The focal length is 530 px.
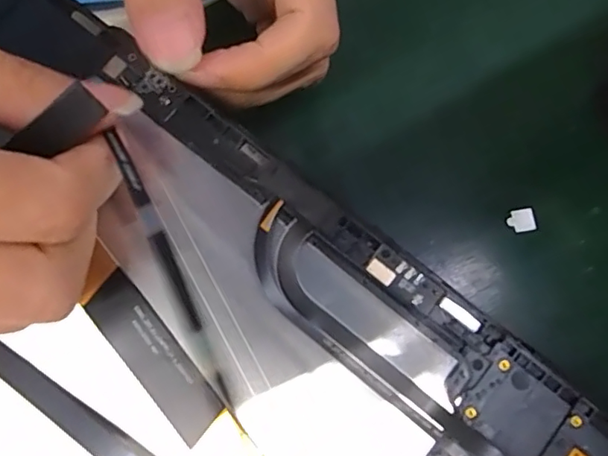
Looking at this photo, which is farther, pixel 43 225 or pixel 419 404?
pixel 419 404

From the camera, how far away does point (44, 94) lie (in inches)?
4.83

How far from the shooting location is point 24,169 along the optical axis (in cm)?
10.9

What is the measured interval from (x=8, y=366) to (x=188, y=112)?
3.22 inches

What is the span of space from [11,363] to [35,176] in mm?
60

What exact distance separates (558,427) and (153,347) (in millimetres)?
104

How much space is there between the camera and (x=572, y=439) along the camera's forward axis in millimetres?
130

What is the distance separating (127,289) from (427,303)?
0.259 ft

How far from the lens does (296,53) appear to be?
0.480 ft

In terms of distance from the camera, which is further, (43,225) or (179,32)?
(179,32)

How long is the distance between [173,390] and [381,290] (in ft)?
0.195

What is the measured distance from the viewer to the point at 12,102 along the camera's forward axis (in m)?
0.120

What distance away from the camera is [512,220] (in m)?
0.194

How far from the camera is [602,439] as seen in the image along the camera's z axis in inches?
5.10

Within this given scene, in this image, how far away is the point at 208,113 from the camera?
5.83 inches

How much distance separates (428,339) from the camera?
0.442ft

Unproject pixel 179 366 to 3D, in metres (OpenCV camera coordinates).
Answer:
(-0.032, 0.036, 0.140)

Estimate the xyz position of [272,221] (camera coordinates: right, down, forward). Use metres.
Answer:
(-0.008, -0.002, 0.142)

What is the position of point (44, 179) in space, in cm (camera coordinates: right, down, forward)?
(-5.3, -1.0, 11.1)
